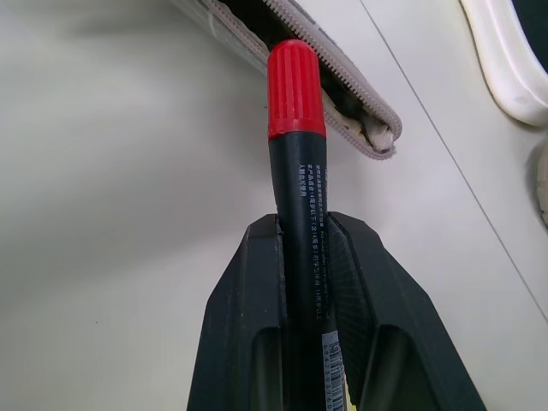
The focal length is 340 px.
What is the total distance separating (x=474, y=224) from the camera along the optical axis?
24.4 cm

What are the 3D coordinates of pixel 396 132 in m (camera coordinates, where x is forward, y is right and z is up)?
(0.128, 0.048, 0.028)

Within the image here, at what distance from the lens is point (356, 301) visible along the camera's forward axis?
0.213ft

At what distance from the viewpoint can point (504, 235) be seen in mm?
253

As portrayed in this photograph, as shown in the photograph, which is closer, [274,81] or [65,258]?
[274,81]

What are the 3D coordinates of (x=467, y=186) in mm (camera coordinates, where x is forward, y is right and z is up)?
(256, 151, 15)

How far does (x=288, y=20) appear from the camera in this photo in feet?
0.340

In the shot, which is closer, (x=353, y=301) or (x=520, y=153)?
(x=353, y=301)

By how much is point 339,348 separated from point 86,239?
0.115 metres

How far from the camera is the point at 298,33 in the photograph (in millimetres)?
107

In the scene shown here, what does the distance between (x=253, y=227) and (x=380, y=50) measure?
0.784 feet

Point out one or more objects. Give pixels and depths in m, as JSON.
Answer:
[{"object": "red marker", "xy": [296, 94], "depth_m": 0.093}]

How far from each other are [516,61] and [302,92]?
0.920 feet

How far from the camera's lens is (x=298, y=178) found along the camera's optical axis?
8.8cm

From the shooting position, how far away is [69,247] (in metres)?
0.141

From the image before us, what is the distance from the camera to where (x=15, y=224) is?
0.136 meters

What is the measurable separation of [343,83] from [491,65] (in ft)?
0.840
